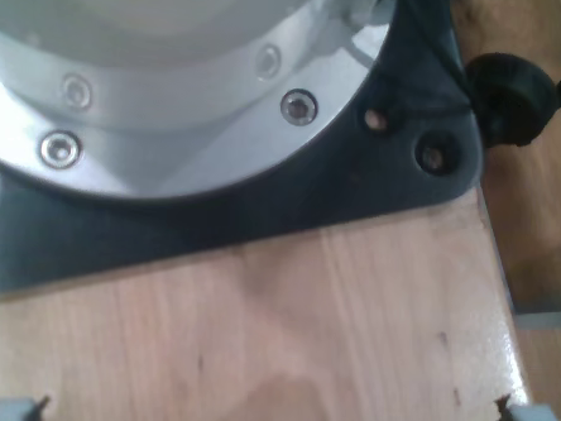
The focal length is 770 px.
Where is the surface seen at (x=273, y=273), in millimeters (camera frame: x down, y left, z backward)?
(15, 2, -188)

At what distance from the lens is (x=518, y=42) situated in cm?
101.2

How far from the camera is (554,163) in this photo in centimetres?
99.7

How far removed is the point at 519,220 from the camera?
980 millimetres

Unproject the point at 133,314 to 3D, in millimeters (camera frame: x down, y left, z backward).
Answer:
(24, 35, -182)

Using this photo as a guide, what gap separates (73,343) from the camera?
0.588 feet

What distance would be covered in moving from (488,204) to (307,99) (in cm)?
83.8

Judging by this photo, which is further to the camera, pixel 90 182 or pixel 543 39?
pixel 543 39

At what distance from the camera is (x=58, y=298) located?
18.0 centimetres

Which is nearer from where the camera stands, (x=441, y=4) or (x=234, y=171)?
(x=234, y=171)

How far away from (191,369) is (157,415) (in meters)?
0.013

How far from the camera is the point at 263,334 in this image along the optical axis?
0.608ft

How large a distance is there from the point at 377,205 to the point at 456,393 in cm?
5.0

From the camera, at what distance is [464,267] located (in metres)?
0.194

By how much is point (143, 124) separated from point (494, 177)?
870mm

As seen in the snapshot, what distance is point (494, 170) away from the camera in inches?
38.73

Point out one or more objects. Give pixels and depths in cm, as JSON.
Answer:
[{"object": "bare pale wooden desk", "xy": [264, 336], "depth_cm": 18.5}, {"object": "black mounting plate", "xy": [201, 210], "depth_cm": 18.3}]

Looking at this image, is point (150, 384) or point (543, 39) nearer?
point (150, 384)
